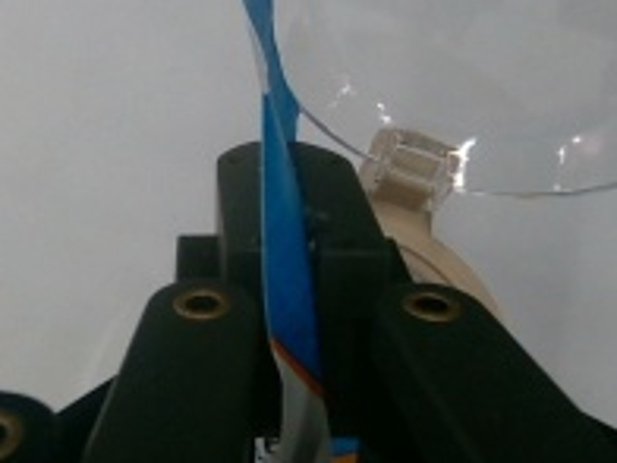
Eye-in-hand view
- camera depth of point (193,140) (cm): 27
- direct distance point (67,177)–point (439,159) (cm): 16
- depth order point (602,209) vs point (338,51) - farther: point (602,209)
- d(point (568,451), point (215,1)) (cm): 26
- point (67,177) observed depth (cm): 26
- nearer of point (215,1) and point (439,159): point (439,159)
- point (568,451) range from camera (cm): 6
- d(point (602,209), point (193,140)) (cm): 16
